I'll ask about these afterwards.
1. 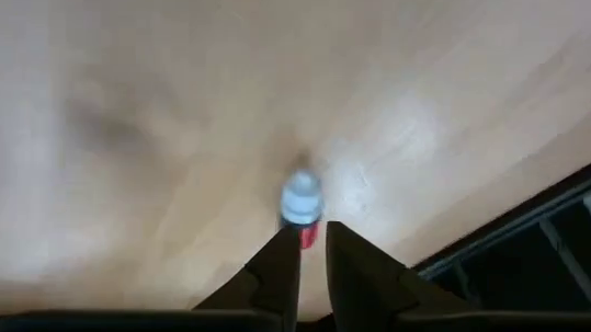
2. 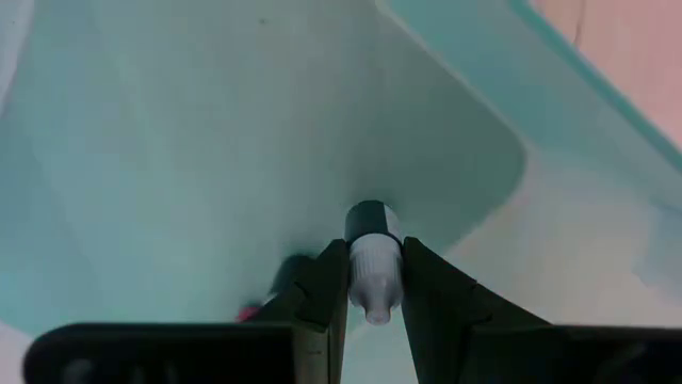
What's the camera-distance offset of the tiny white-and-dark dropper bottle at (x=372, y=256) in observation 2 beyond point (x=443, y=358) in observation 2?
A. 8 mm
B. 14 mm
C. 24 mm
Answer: C.
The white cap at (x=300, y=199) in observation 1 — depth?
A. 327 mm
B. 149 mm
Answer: B.
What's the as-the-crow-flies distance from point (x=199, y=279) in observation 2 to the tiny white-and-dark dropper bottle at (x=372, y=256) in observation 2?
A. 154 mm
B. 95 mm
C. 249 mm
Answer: B.
